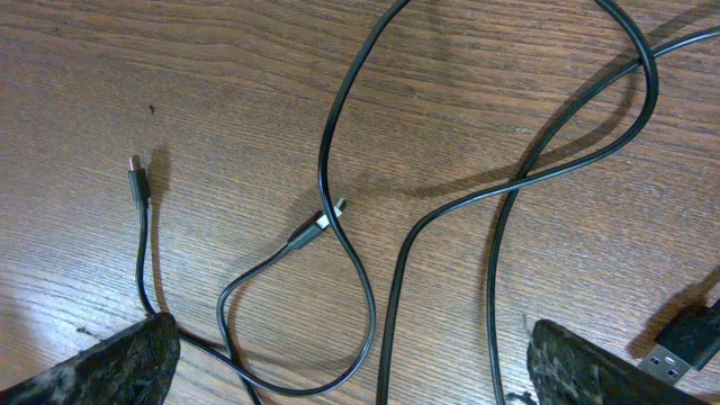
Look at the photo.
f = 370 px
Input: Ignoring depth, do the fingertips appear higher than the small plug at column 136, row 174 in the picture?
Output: no
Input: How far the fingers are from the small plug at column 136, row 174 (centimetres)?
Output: approx. 15.5 cm
